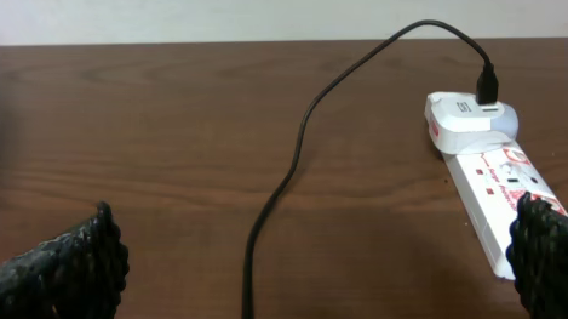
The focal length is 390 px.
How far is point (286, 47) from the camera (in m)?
0.591
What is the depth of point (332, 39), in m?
0.616
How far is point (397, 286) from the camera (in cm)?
25.6
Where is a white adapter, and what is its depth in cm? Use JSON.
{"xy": [472, 129], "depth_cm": 32.2}
